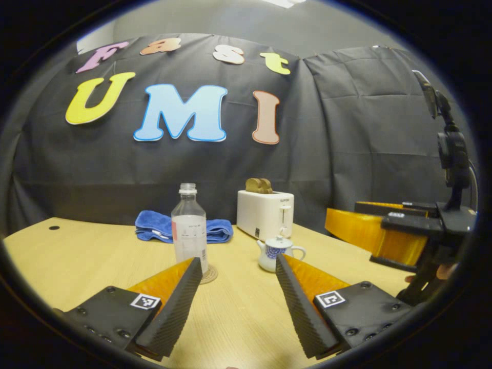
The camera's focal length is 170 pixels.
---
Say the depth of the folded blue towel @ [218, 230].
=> around 505 millimetres
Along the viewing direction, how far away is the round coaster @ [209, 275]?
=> around 283 millimetres
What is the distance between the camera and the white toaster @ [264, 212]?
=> around 495 millimetres
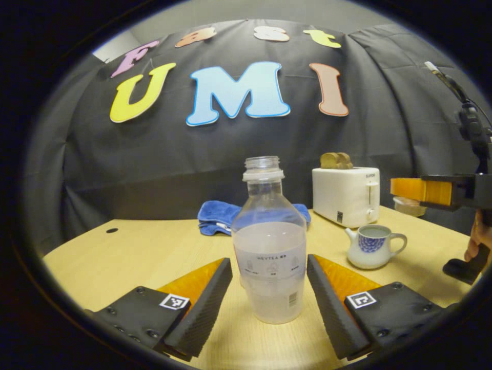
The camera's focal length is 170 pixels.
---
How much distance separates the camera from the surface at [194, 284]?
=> around 94 millimetres
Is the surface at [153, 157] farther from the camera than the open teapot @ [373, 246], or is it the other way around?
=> the surface at [153, 157]
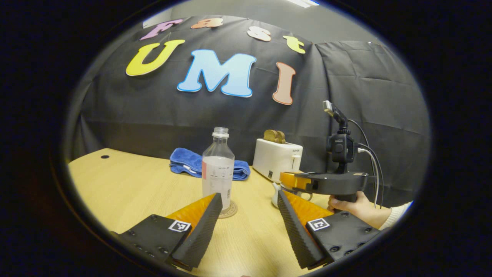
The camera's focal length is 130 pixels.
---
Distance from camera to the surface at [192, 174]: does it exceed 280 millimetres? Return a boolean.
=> true
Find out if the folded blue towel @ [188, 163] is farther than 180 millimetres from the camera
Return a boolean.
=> true
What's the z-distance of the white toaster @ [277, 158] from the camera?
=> around 443 millimetres
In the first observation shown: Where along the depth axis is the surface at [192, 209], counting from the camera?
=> around 258 millimetres
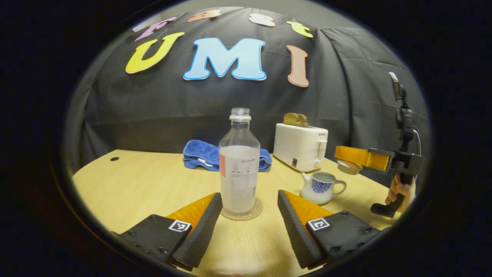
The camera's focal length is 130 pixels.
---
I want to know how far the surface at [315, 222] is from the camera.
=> around 61 millimetres
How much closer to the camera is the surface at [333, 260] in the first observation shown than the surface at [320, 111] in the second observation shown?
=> 154 millimetres
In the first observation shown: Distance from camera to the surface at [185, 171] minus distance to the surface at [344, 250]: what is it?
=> around 201 millimetres
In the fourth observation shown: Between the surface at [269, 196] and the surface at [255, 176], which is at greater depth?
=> the surface at [269, 196]
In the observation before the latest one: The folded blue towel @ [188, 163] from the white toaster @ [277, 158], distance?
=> around 350 millimetres
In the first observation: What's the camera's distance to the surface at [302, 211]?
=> around 768 millimetres
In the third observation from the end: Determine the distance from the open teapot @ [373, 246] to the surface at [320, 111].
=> around 537 millimetres
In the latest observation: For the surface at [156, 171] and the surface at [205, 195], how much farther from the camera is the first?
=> around 82 millimetres
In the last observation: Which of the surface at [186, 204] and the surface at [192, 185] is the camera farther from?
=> the surface at [192, 185]
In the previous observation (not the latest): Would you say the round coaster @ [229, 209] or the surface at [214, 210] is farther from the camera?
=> the round coaster @ [229, 209]
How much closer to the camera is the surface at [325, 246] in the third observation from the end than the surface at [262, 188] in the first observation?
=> 258 millimetres
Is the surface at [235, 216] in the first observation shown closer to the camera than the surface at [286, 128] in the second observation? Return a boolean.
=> false
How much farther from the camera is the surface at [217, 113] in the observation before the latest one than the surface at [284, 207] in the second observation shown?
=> 437 millimetres
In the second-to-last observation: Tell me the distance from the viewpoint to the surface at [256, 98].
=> around 594 millimetres
